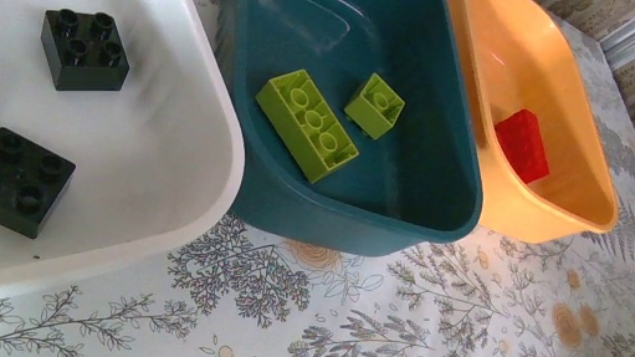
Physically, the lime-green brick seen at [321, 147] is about 6.4 cm in length.
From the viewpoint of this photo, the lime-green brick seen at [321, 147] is 28.9 cm away.
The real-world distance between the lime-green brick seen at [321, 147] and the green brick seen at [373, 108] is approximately 6.1 cm.
